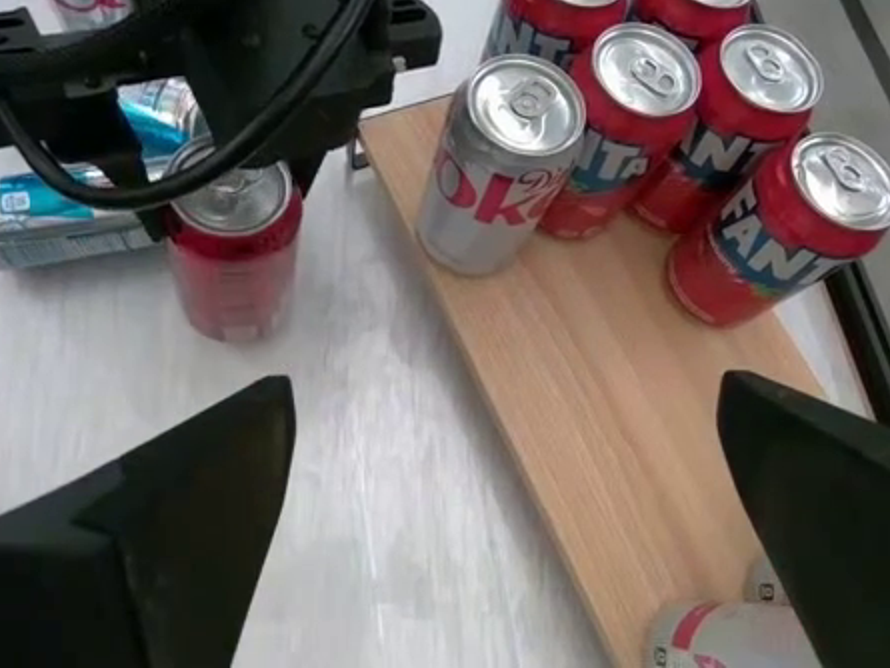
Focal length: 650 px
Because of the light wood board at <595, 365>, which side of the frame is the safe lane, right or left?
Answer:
left
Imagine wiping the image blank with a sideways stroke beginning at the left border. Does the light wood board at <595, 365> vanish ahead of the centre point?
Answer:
no
